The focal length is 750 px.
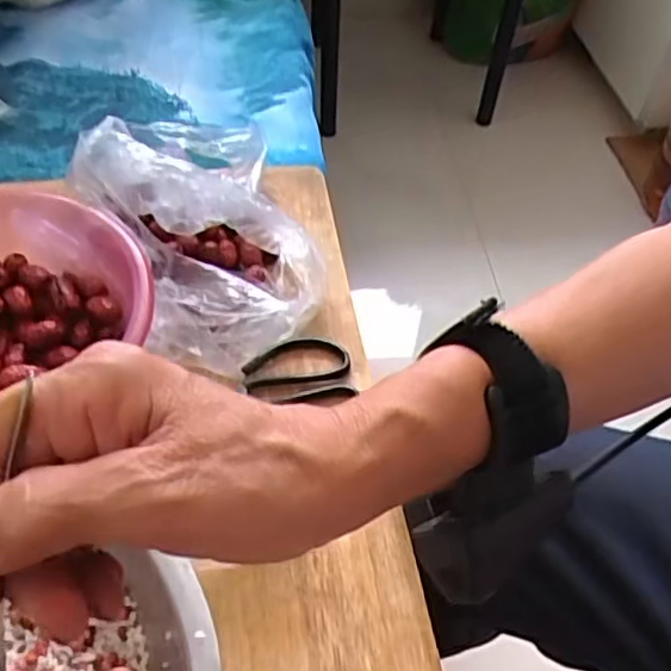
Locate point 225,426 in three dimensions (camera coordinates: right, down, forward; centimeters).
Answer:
(-3.2, 2.6, 21.6)

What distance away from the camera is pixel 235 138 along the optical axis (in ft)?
2.125

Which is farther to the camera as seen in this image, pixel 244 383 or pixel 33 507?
pixel 244 383

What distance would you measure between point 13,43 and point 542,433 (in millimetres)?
838

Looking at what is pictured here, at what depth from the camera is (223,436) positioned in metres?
0.213

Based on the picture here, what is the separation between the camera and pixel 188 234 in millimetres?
608

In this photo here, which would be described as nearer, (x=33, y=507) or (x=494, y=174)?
(x=33, y=507)

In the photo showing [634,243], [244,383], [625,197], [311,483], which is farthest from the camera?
[625,197]

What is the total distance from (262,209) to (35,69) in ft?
1.422

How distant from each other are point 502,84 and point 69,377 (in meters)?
1.456

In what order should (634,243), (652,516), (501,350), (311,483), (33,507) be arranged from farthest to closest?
(652,516) → (634,243) → (501,350) → (311,483) → (33,507)

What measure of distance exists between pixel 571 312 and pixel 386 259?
125.8 cm

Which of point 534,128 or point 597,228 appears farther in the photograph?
point 597,228

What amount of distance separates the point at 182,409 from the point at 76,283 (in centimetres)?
38.3

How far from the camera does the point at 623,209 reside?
176.1 centimetres

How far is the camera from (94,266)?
582mm

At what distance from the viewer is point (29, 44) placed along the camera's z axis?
2.836 ft

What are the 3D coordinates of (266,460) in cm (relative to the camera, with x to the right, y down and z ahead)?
(-2.0, 3.6, 21.5)

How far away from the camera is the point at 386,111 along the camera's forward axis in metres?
1.420

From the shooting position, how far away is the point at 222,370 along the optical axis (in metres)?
0.547

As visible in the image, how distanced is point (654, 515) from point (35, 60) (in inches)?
31.10

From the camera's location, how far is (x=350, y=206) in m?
1.395

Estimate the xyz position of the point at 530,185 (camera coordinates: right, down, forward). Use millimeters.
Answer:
(434, -333, 1654)
